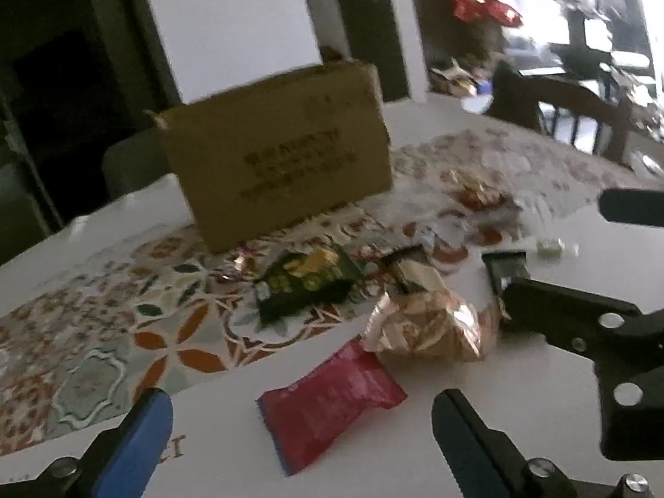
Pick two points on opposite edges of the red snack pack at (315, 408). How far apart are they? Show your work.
Real size ≈ 7.7 cm
Edges: (272, 438), (381, 365)
Size in pixels = √((381 − 272)² + (438 − 365)²) = 131 px
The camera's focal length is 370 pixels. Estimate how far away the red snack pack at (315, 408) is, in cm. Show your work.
Depth = focal length × real size ÷ size in pixels = 370 × 7.7 ÷ 131 = 21.7 cm
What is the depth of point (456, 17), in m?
2.014
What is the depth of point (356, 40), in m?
2.861
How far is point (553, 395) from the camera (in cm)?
17.9
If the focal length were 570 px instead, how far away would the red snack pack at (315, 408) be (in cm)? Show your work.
Depth = focal length × real size ÷ size in pixels = 570 × 7.7 ÷ 131 = 33.5 cm
